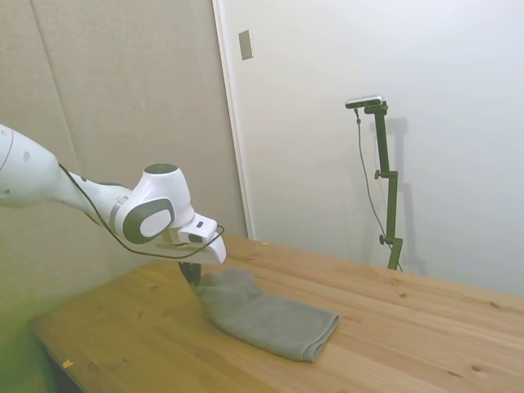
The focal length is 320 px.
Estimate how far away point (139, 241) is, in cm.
62.9
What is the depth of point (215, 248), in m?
0.739
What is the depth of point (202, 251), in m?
0.759
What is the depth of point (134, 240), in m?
0.623
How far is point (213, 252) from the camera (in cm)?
74.5
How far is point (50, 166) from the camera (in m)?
0.470
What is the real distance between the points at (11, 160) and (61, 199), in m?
0.184
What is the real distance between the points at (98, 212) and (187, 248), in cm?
21.3
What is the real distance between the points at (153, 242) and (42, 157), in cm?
37.0
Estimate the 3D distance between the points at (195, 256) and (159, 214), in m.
0.182
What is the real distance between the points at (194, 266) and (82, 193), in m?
0.312
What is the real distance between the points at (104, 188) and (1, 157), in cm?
26.3
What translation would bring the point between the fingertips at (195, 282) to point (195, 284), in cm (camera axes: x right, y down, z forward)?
0.3, 0.1, -1.4
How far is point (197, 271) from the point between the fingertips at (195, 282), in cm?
5.0
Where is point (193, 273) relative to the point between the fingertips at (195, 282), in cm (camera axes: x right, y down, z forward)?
0.4, -3.5, -3.7
